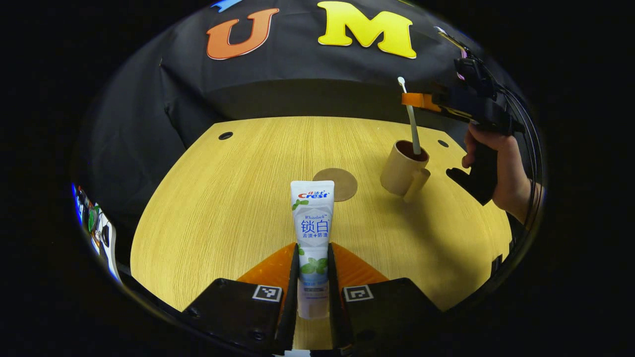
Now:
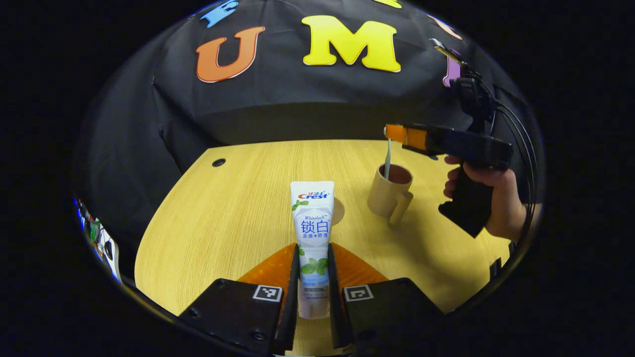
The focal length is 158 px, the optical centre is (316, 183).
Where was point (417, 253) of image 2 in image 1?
[428, 235]
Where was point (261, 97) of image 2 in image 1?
[272, 72]
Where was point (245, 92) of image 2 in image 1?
[256, 67]
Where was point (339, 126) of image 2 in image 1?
[351, 104]
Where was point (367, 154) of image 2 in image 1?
[379, 133]
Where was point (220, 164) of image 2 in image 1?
[226, 137]
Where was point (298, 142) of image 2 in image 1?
[309, 118]
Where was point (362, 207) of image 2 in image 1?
[374, 182]
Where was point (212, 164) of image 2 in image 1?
[219, 138]
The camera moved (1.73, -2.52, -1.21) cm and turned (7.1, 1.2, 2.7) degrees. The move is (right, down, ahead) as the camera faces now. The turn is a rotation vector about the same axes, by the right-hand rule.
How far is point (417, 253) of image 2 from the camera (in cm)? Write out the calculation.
In image 1: (428, 235)
Lens distortion: too large to triangulate
Depth: about 23.1 cm
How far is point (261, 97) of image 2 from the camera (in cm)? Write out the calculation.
In image 1: (272, 72)
Lens distortion: too large to triangulate
Depth: about 44.8 cm
